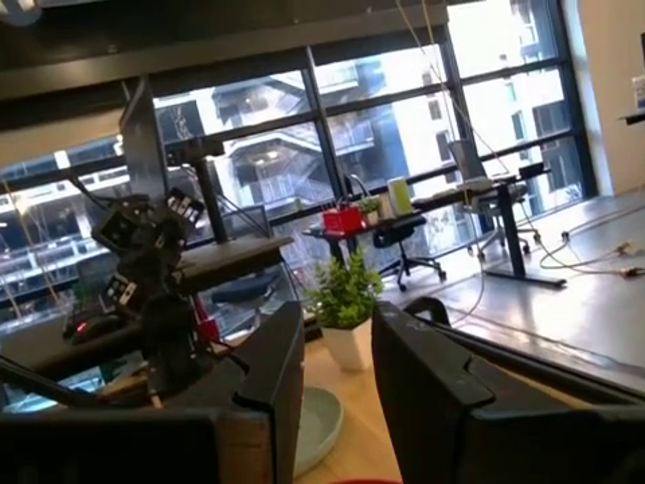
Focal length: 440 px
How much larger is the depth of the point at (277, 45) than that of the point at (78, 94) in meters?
The point at (277, 45) is farther by 0.45 metres.

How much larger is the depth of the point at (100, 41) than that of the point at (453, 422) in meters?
The point at (100, 41) is farther by 2.81 metres.

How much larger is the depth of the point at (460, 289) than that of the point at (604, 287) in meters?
The point at (460, 289) is farther by 0.61 metres.

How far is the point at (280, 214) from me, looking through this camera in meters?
Roughly 3.52 metres from the viewpoint.

